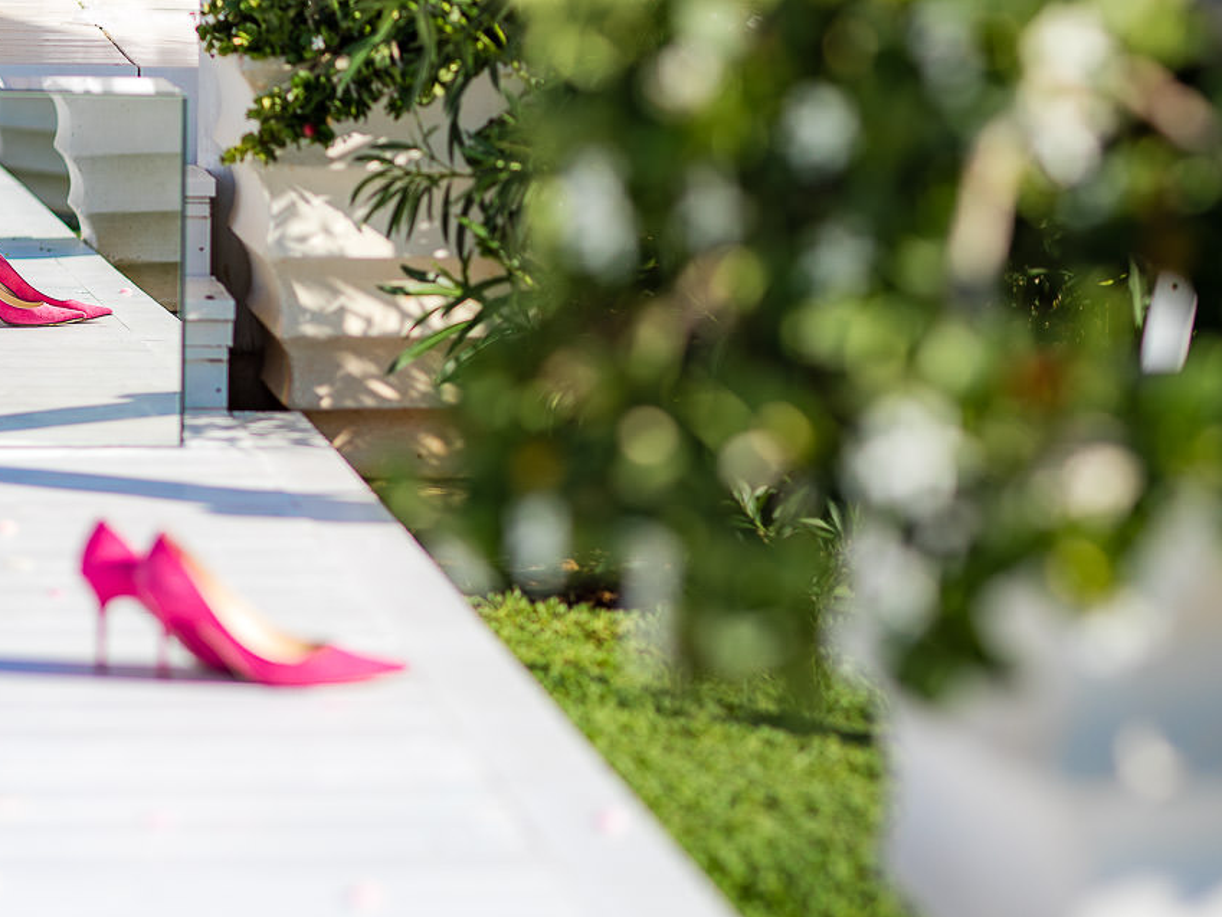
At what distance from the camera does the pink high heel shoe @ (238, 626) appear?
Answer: about 2.41 m
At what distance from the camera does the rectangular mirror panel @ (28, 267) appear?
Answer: about 3.33 m
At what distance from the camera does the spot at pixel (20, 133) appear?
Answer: about 3.18 m
